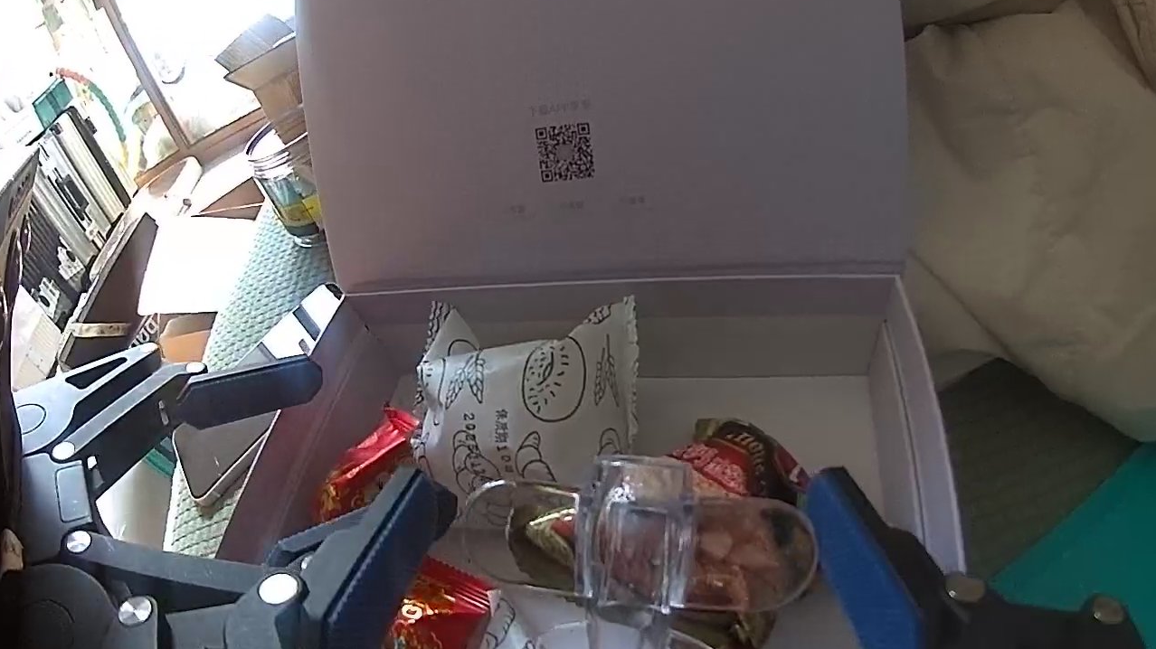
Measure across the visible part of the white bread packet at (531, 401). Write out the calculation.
Actual span ~ 7.3 cm
Opposite edges: (419, 408), (636, 395)
Apparent span = sqrt((636 - 419)**2 + (408 - 395)**2) = 217 px
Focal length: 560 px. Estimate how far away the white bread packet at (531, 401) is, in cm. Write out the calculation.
Distance = focal length * actual span / apparent span = 560 * 7.3 / 217 = 18.8 cm
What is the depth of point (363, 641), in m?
0.07
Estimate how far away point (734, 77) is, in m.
0.16
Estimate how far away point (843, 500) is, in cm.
8.7
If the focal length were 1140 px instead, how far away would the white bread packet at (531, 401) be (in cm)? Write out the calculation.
Distance = focal length * actual span / apparent span = 1140 * 7.3 / 217 = 38.4 cm
